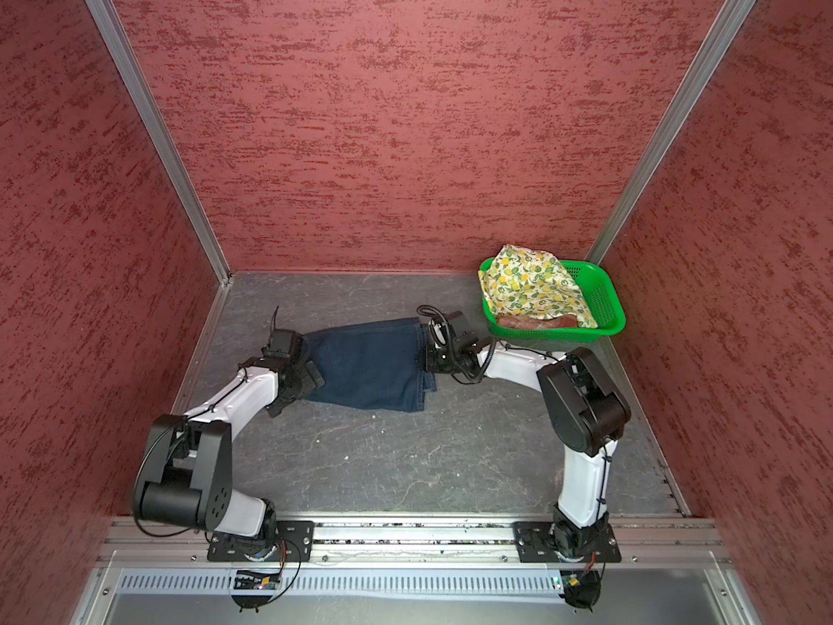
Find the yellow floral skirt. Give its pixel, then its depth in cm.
(522, 283), 114.8 cm
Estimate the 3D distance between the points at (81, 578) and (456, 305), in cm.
104.0
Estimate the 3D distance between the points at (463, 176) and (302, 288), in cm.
59.1
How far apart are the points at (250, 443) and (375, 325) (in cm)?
45.0
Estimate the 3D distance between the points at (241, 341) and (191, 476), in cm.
65.0
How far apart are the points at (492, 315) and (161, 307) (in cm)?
85.0
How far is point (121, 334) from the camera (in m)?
0.793
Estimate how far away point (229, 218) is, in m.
1.106
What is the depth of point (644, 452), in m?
0.883
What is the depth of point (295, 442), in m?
0.885
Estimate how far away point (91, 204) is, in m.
0.715
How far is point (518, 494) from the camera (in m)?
0.821
